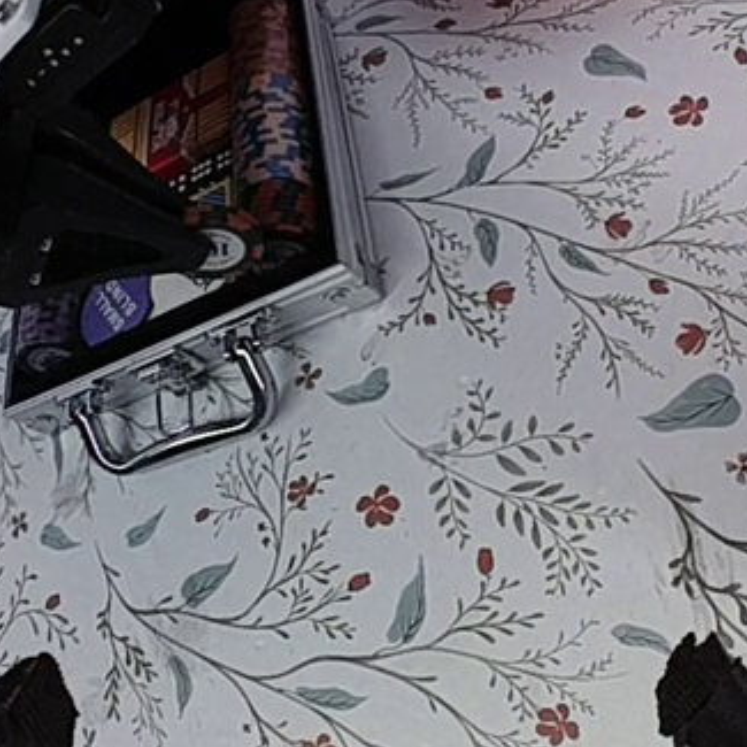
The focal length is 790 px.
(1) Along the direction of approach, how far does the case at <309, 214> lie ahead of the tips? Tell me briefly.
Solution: The case at <309, 214>: 24.5 cm.
